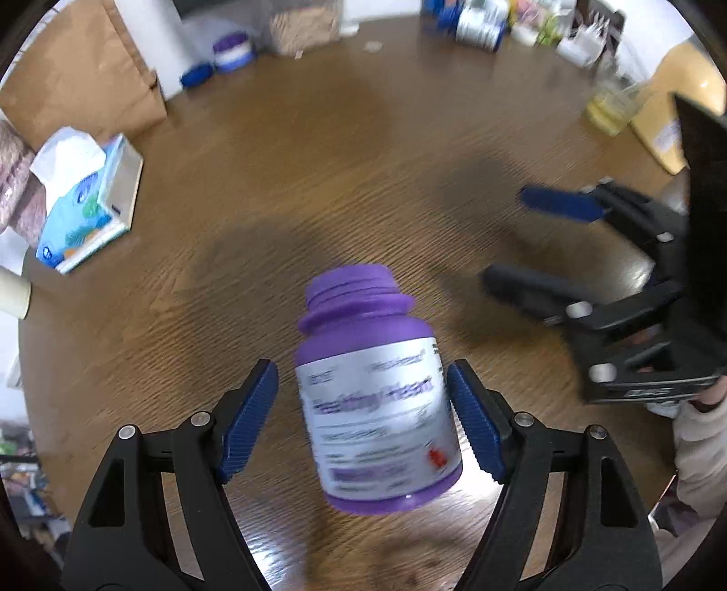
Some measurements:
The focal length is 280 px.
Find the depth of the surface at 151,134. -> 0.241 m
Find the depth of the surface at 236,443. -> 0.071 m
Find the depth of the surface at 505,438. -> 0.066 m
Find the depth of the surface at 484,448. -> 0.073 m
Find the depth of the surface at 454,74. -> 0.242 m
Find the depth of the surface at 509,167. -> 0.192 m
